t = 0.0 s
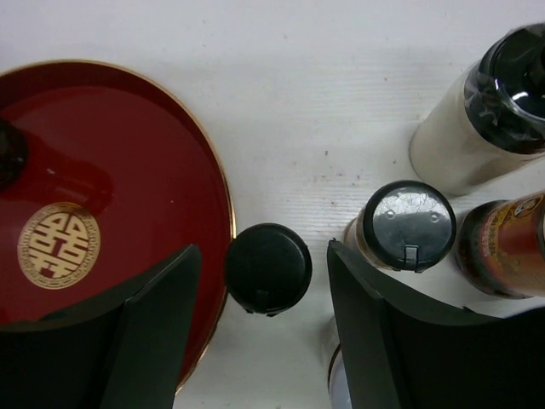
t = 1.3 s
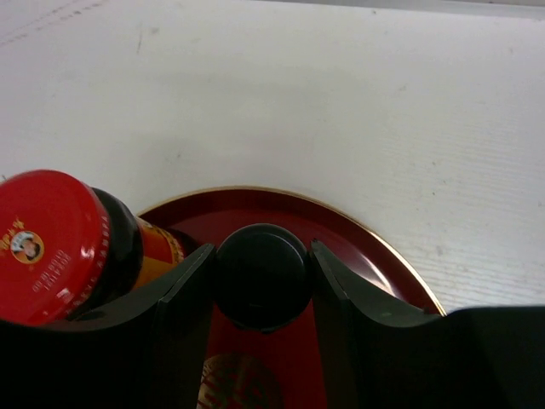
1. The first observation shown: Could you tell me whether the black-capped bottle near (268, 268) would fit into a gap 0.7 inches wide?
No
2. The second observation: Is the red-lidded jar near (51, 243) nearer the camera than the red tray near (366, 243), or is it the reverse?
Between the red-lidded jar near (51, 243) and the red tray near (366, 243), the one that comes first in depth is the red-lidded jar.
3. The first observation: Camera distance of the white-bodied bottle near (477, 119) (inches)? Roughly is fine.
The distance from the camera to the white-bodied bottle near (477, 119) is 7 inches.
